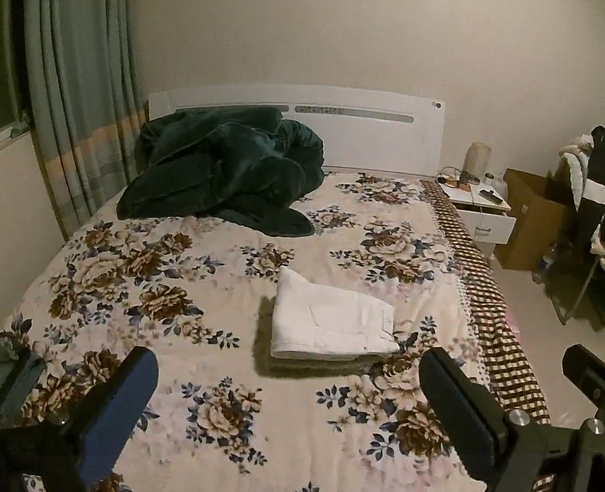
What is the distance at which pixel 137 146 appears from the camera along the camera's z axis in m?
1.747

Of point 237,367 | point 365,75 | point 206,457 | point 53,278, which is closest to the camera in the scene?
point 206,457

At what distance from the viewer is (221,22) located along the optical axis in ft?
4.743

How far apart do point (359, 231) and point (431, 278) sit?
14.45 inches

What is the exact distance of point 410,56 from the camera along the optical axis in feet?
4.929

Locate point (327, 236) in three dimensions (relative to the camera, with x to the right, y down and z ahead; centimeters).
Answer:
(9.9, -3.8, 124.5)

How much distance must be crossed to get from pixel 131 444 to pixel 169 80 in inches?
75.12

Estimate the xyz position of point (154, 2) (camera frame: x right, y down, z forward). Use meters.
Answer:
(-0.861, -1.491, 1.339)

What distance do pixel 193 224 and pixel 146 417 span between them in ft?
2.665

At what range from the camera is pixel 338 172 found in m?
1.763

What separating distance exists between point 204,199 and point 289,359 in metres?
0.774

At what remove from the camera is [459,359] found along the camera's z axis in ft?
2.477

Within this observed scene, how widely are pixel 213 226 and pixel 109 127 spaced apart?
99.6 centimetres

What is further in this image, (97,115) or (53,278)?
(97,115)

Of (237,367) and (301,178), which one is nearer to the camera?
(237,367)

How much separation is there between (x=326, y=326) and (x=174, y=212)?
85.9 cm

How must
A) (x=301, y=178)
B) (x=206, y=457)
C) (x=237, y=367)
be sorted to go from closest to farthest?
(x=206, y=457), (x=237, y=367), (x=301, y=178)

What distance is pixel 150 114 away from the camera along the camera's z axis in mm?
1765

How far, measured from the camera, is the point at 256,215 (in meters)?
1.244

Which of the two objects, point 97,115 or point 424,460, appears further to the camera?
point 97,115

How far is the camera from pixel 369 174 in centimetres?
178.0

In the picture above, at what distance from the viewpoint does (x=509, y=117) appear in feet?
5.357

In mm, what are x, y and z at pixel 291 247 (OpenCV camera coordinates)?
(-41, 7, 1161)
